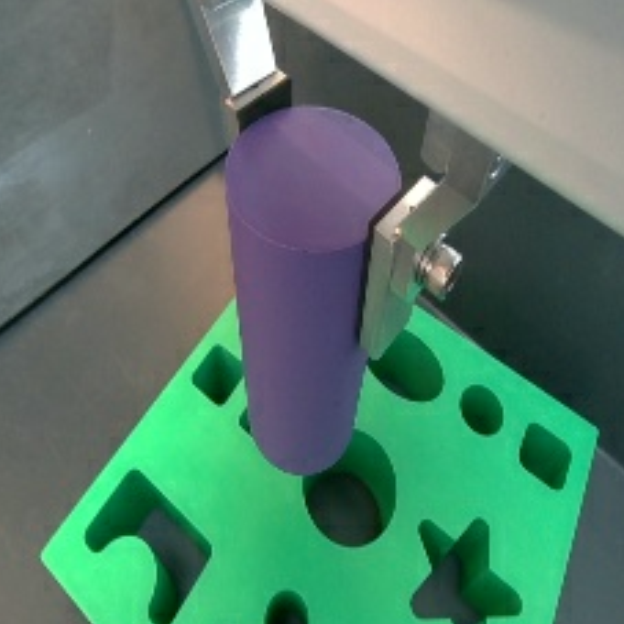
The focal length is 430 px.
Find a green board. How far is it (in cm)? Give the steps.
Position in the image: (474, 479)
Opposite edges: (83, 498), (574, 519)
Apparent size = √((574 - 83)² + (519 - 498)²) = 491 px
True size ≈ 27.1 cm
Depth = focal length · true size / apparent size = 430 · 27.1 / 491 = 23.7 cm
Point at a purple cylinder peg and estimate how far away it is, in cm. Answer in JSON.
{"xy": [306, 185], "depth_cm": 11.7}
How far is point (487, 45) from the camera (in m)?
0.067
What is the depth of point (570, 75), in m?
0.061
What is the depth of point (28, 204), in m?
0.348
